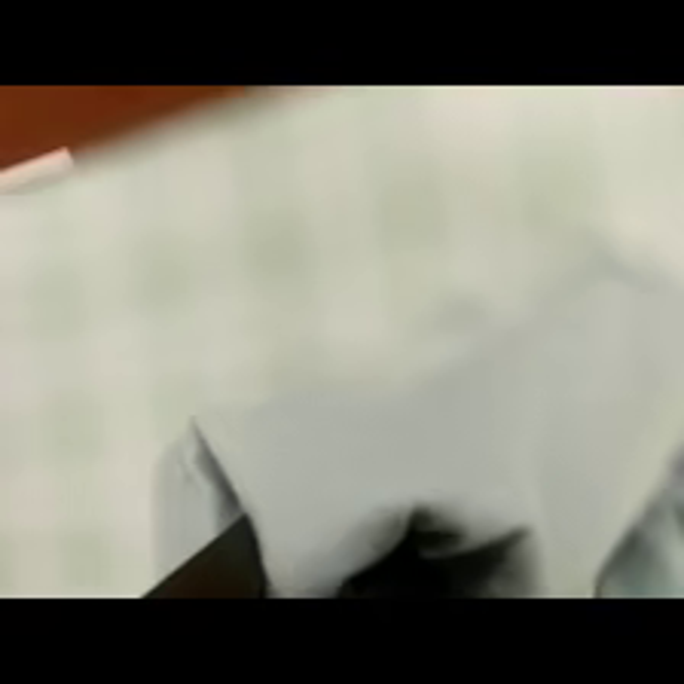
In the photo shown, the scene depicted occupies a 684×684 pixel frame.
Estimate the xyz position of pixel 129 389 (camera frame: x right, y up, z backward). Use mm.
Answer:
(-110, -6, -460)

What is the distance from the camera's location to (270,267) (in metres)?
0.428

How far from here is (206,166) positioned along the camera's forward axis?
441mm

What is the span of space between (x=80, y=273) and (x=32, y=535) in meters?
0.177

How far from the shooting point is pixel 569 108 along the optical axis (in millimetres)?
385

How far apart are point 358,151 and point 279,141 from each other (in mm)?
51

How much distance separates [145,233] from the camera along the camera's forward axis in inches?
17.92

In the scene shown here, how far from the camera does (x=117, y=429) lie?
0.461 metres

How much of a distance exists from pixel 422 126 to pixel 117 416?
263 mm

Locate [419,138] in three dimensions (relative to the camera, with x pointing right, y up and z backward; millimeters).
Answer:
(72, 141, -409)

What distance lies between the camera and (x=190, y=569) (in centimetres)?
14.3

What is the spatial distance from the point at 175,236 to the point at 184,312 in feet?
0.162

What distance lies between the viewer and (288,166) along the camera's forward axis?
1.393ft

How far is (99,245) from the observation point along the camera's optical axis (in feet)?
1.531

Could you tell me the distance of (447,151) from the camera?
403 mm

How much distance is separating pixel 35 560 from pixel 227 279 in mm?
223

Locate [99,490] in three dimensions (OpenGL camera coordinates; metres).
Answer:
(-0.128, -0.072, -0.454)

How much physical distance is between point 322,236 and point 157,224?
0.111m
